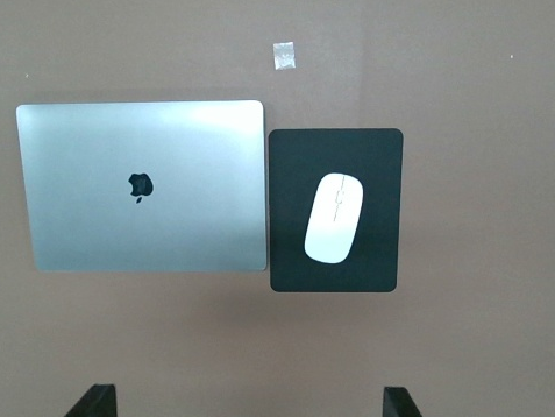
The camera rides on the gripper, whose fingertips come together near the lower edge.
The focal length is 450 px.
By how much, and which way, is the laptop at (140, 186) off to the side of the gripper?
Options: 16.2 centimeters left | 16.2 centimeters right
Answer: 16.2 centimeters left
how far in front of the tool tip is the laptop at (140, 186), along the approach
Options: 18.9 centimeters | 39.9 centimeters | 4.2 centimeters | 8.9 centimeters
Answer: 39.9 centimeters
